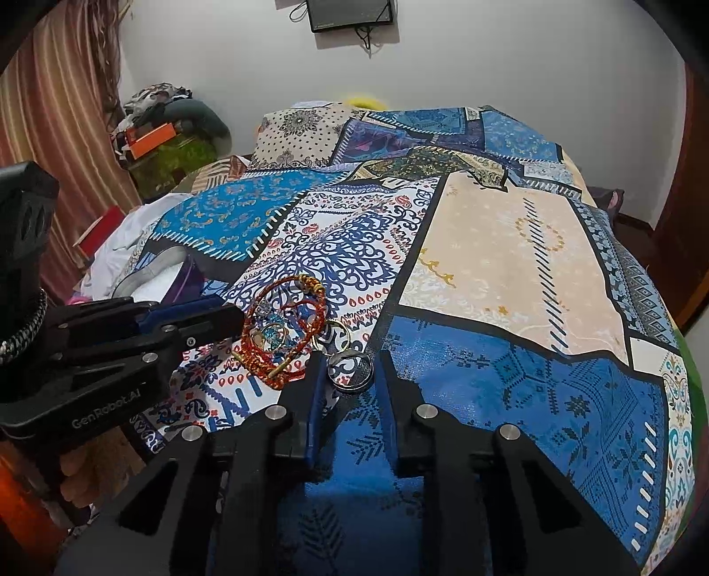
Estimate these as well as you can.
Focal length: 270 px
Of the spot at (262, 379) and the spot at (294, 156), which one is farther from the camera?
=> spot at (294, 156)
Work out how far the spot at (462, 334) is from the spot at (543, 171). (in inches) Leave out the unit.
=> 19.8
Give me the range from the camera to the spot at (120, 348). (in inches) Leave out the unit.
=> 3.3
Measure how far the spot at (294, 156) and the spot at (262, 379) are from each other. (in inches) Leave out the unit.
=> 21.4
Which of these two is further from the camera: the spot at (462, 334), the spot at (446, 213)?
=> spot at (446, 213)
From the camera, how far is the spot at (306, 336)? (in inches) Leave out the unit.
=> 5.4
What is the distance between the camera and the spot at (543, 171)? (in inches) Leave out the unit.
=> 15.6
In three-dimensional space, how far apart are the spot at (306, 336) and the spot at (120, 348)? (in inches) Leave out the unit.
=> 3.6
